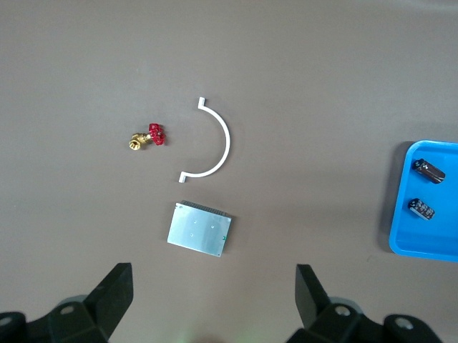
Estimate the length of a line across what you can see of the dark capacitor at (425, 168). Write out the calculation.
Real size ≈ 7.2 cm
Opposite edges: (415, 161), (443, 180)
Size in the image = √((443 − 415)² + (180 − 161)²) = 34 px
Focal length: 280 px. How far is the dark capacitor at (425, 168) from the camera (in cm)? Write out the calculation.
Depth = focal length × real size / size in the image = 280 × 7.2 / 34 = 59.3 cm
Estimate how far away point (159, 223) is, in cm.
67.6
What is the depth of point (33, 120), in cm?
65.6
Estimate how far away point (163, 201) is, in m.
0.668
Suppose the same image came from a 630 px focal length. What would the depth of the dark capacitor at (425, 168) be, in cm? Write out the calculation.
Depth = focal length × real size / size in the image = 630 × 7.2 / 34 = 133.4 cm
